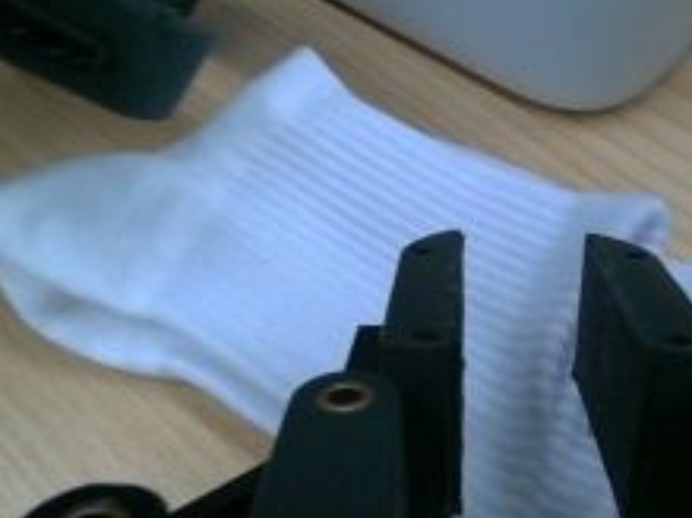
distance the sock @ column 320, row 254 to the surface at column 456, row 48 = 7.6 centimeters
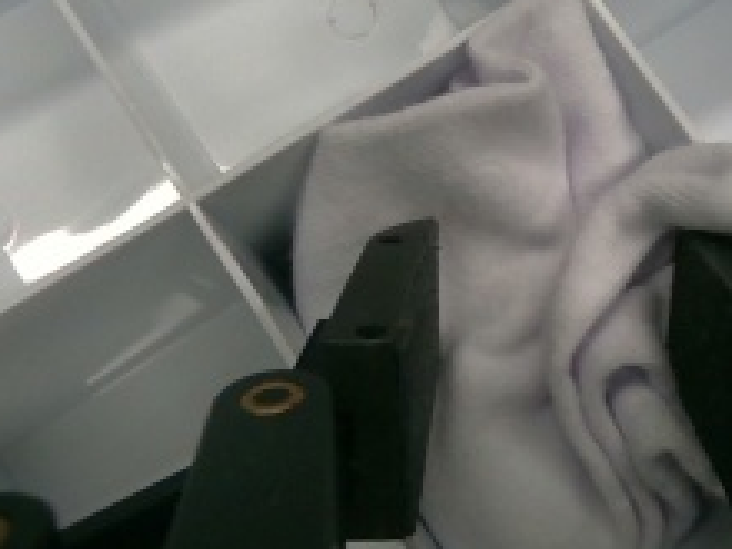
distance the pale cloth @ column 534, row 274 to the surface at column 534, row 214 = 1.1 centimeters
